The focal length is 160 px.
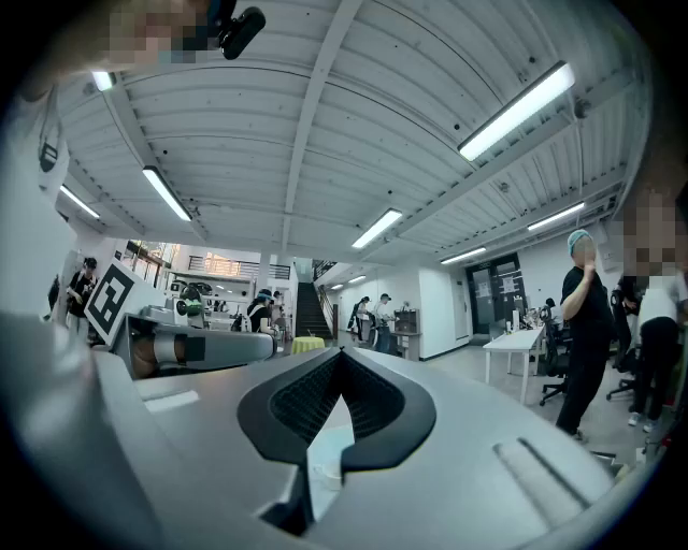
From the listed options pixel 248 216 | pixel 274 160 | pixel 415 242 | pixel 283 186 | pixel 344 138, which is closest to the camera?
pixel 344 138

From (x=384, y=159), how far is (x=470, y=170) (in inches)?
45.33

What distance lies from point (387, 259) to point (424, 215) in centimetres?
260.5

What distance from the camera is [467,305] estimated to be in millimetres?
4596

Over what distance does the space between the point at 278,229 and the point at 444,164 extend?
3114 millimetres

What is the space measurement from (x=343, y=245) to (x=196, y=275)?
11.522ft

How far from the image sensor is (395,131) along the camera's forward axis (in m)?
1.268

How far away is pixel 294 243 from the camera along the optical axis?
391.1 centimetres

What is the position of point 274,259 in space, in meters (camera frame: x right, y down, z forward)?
(-2.070, -0.340, 4.649)

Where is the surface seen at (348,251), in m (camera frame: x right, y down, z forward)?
(0.144, -0.529, 4.512)

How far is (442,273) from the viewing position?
4.449 m

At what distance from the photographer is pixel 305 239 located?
12.115 feet

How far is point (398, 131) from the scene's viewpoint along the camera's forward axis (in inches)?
49.76

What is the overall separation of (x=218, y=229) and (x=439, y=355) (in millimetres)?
6279

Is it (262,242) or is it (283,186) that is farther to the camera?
(262,242)

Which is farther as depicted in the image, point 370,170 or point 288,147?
point 370,170

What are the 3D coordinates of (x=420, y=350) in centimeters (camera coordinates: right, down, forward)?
(193.4, 200.9, 360.9)

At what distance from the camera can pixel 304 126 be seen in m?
1.095

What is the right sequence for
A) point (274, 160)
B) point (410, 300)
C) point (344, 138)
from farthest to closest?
point (410, 300), point (274, 160), point (344, 138)

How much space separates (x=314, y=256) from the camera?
13.706 feet

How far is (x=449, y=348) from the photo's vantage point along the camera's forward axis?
3883 millimetres

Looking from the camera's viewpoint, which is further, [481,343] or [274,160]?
[481,343]

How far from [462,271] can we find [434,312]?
2227 mm
